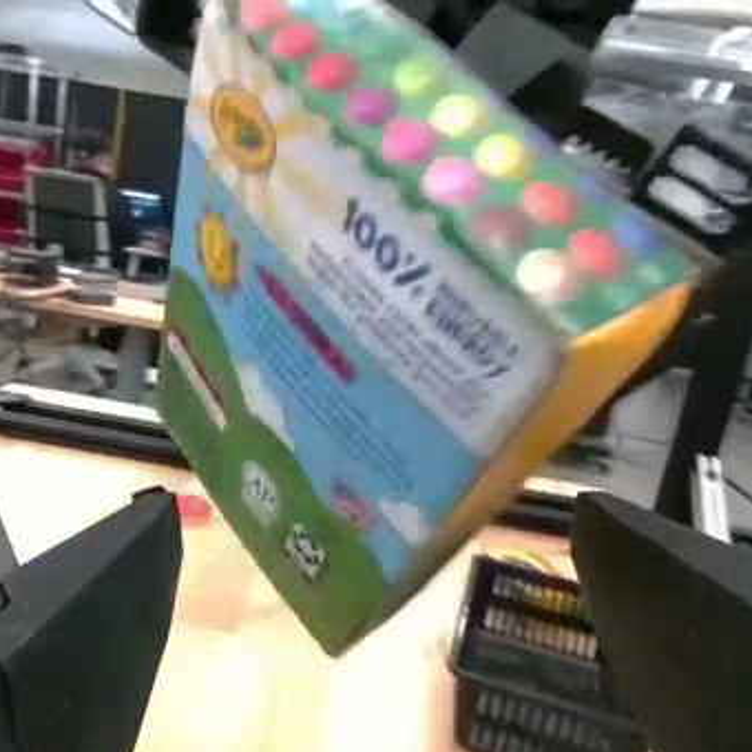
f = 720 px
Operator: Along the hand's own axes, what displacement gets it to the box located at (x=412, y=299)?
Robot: The fingertips need to go 0.1 in right, 1.5 in up and 0.3 in back.
